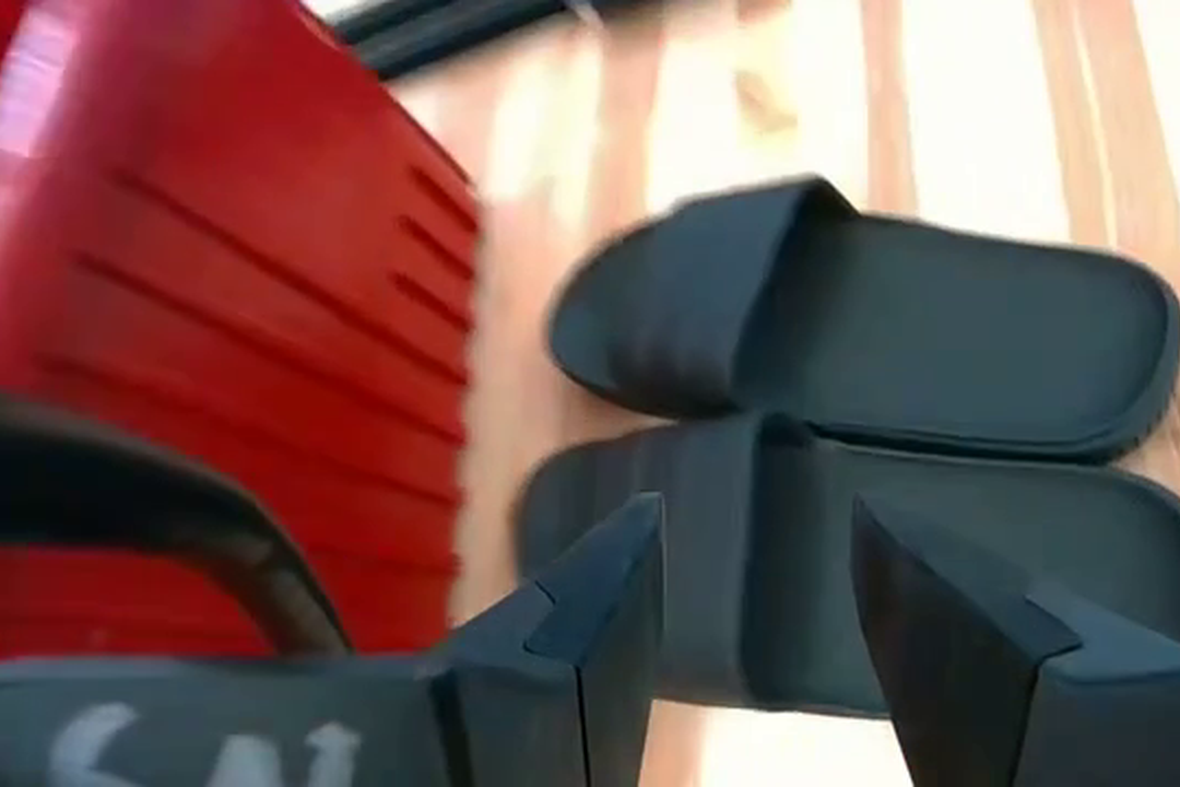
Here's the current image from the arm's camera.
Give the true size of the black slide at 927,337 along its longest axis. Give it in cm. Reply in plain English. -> End to end, the black slide at 927,337 spans about 23.4 cm.
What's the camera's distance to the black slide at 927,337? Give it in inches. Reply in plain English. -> Looking through the camera, the black slide at 927,337 is about 9.6 in away.
